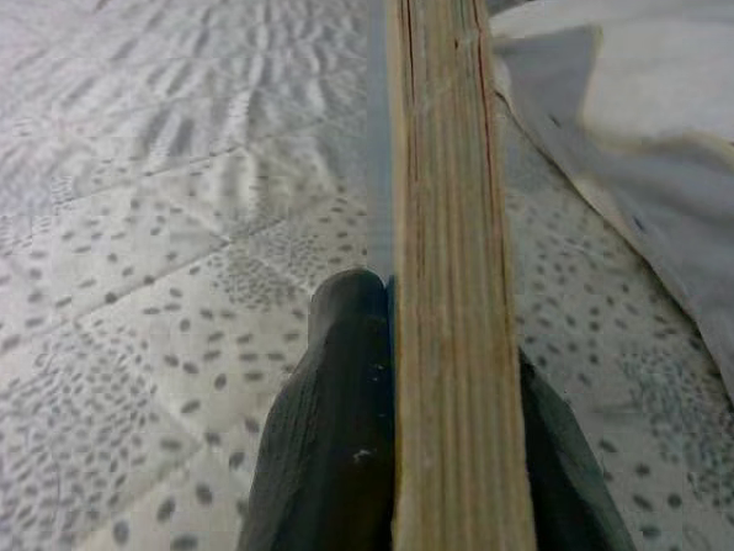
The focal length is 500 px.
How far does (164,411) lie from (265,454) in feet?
0.56

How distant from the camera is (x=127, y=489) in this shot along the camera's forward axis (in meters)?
0.19

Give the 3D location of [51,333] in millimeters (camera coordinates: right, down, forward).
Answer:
(-151, 28, 241)

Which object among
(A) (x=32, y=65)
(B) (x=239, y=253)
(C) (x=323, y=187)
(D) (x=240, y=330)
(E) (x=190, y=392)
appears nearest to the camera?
(E) (x=190, y=392)

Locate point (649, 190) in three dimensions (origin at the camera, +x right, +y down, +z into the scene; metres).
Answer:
(0.188, -0.056, 0.332)

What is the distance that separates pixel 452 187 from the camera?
0.222 feet

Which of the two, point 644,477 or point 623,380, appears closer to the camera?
point 644,477

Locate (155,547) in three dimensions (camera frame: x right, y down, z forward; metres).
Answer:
(-0.074, 0.096, 0.176)

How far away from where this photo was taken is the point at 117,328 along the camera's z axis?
0.25 m

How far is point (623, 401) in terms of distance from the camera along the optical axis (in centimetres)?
26.2

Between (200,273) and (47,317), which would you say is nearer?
(47,317)

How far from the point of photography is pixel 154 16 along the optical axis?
653 millimetres

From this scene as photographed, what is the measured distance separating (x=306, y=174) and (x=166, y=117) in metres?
0.14

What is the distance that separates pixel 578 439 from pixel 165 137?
1.343 ft

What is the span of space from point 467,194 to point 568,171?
0.42m

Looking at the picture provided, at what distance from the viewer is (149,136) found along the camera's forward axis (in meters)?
0.40

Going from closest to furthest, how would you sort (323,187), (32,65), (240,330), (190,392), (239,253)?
(190,392) → (240,330) → (239,253) → (323,187) → (32,65)

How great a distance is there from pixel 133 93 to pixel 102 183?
6.34 inches

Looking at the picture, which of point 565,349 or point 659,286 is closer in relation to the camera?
point 565,349

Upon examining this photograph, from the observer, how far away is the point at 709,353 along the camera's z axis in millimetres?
299

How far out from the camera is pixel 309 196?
369mm

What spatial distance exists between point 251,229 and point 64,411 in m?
0.15

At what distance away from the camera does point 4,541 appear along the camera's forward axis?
0.17 meters
